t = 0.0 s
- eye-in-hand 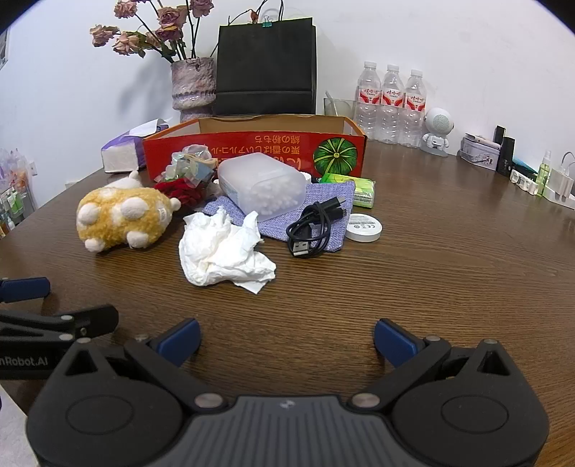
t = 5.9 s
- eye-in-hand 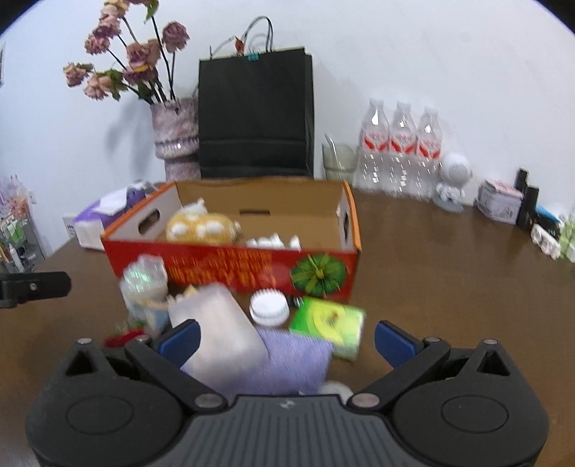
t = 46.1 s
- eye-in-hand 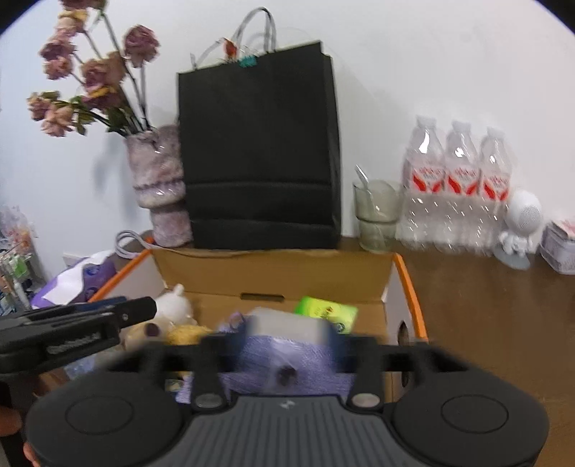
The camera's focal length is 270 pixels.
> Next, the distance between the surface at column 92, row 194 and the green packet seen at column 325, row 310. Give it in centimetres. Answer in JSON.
{"value_cm": 83.2}
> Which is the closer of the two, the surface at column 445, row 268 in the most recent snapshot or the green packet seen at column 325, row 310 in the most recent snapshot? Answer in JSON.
{"value": "green packet seen at column 325, row 310 in the most recent snapshot"}
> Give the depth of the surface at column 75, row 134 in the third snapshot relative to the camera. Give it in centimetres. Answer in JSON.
{"value_cm": 58.7}
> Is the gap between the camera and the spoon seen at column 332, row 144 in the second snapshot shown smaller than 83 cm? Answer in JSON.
{"value": true}
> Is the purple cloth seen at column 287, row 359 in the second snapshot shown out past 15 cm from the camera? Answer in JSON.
{"value": true}
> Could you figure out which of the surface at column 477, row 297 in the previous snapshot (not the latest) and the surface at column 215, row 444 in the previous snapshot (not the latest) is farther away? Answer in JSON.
{"value": "surface at column 477, row 297 in the previous snapshot (not the latest)"}
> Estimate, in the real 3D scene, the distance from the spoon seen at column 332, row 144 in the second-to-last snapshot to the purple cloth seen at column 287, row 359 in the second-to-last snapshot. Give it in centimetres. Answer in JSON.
{"value_cm": 53.6}
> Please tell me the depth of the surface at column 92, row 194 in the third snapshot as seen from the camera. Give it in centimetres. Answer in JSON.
{"value_cm": 68.1}
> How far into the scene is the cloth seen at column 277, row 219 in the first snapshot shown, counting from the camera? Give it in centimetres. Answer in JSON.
{"value_cm": 26.1}
